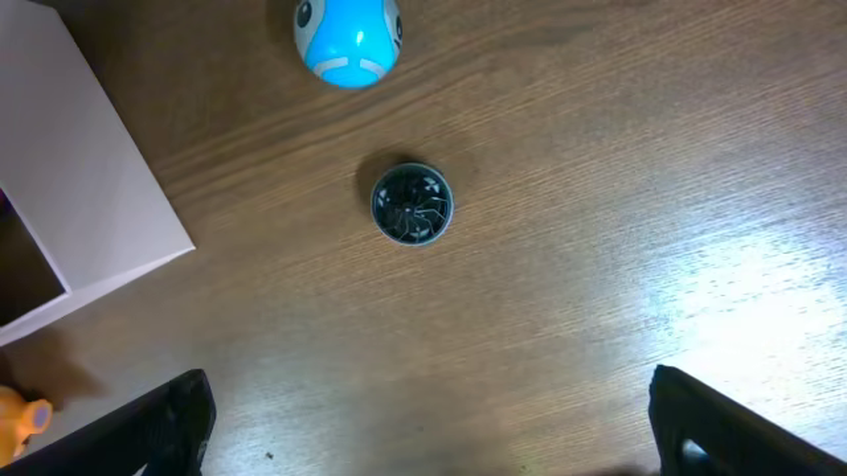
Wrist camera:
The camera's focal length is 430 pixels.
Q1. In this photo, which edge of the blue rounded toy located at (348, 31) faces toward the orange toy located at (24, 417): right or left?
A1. Left

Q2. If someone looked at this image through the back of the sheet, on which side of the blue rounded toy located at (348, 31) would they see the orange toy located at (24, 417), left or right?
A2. Right

